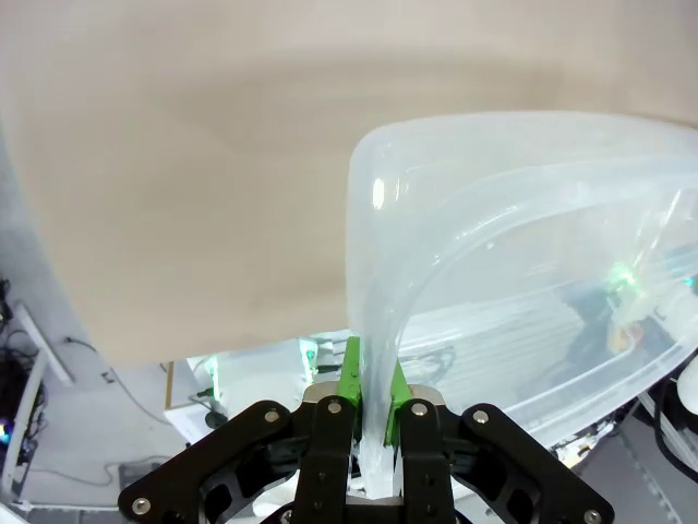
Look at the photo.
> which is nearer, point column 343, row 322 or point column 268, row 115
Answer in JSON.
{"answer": "point column 268, row 115"}
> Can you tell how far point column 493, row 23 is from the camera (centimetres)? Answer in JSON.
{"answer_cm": 29.0}
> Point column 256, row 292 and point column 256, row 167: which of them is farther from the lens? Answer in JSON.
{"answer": "point column 256, row 292"}
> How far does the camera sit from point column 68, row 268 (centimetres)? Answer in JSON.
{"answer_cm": 32.6}
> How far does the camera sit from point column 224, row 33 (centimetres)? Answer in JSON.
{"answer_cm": 25.4}
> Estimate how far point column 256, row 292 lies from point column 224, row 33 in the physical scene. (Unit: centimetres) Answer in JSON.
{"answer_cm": 24.8}
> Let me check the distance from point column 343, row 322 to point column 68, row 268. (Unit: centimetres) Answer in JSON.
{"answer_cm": 30.7}
